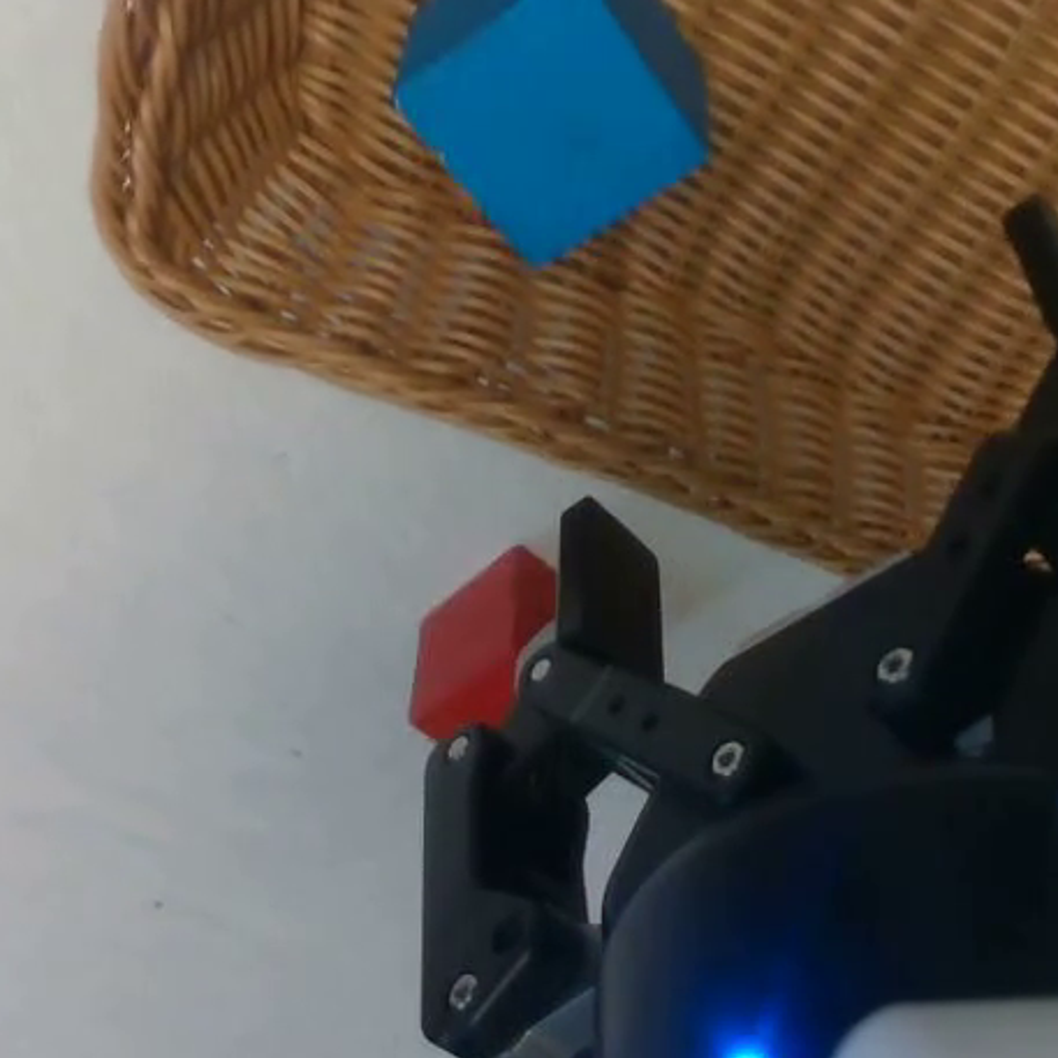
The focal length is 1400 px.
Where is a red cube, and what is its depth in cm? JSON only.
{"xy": [478, 633], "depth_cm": 44.7}
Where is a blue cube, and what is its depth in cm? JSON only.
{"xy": [559, 107], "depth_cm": 29.7}
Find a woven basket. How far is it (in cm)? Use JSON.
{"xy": [790, 350], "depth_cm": 40.1}
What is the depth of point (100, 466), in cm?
44.0
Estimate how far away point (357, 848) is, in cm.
56.4
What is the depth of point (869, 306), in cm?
39.4
